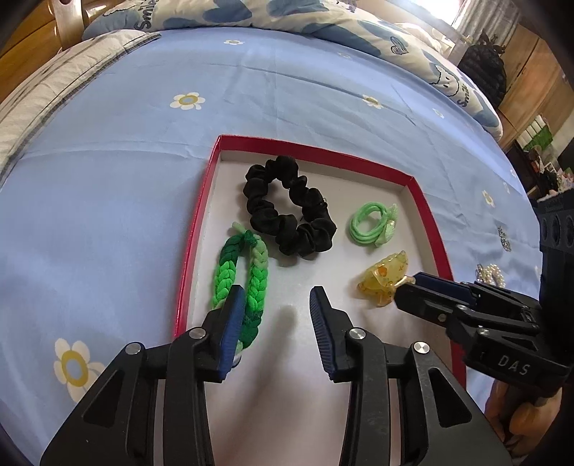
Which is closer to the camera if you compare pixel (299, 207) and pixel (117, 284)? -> Pixel (117, 284).
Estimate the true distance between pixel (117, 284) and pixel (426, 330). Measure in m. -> 0.248 meters.
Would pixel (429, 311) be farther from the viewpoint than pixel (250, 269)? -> No.
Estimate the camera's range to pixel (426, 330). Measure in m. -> 0.150 meters.
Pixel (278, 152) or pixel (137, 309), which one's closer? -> Pixel (137, 309).
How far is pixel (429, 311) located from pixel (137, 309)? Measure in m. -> 0.181 meters.
